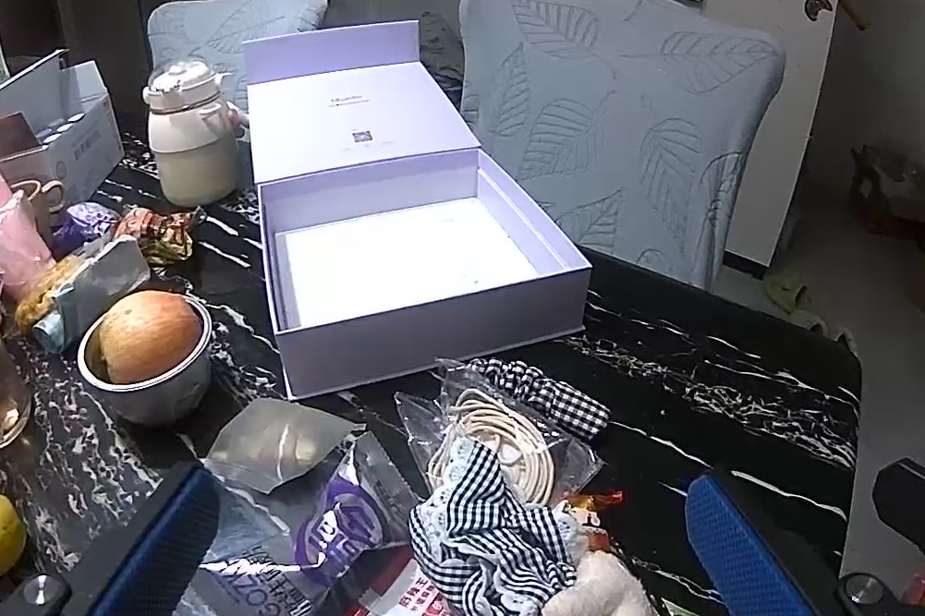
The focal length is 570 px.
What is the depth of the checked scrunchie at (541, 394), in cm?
35.4
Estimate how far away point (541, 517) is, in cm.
23.7
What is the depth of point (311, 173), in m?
0.508
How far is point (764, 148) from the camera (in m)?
1.452
